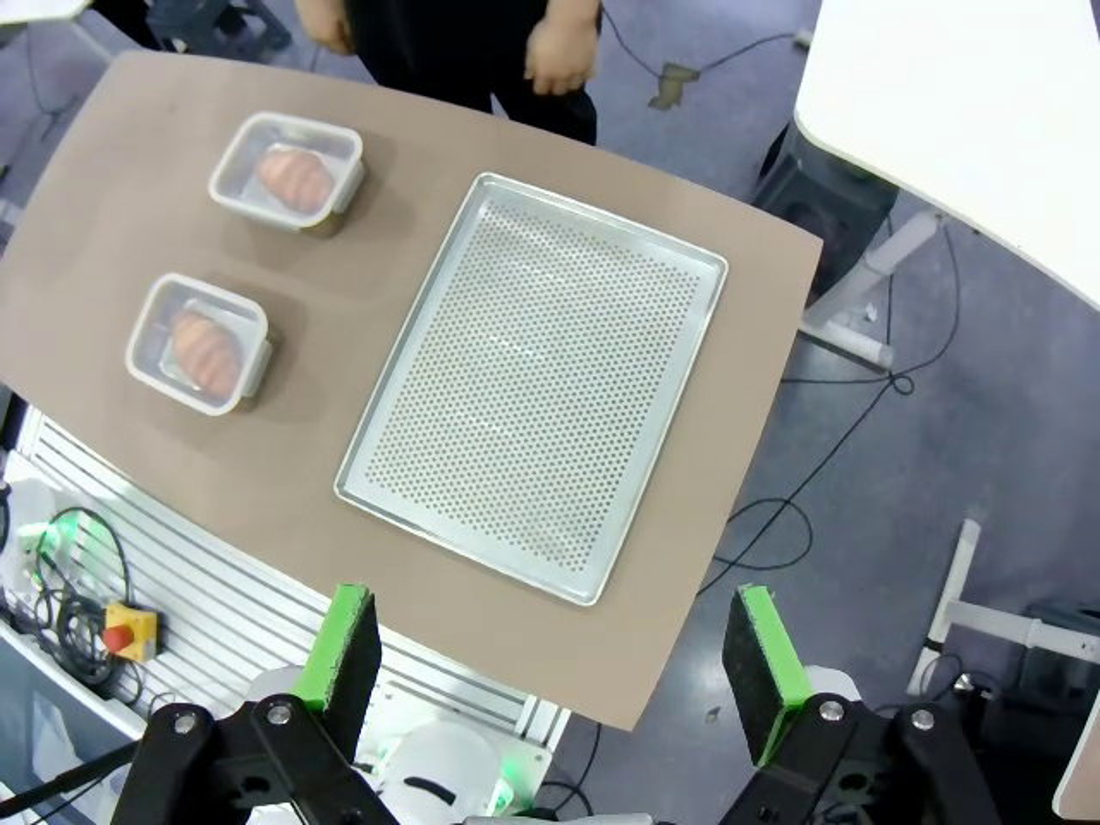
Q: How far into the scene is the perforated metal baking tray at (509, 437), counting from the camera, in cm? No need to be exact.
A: Close to 66 centimeters.
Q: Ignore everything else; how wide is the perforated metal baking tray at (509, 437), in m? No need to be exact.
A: Best guess: 0.31 meters.
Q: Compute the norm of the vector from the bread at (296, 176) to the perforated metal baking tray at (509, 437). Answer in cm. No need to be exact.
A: The distance is about 44 centimeters.
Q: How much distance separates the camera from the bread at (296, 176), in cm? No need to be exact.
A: 71 centimeters from the camera.
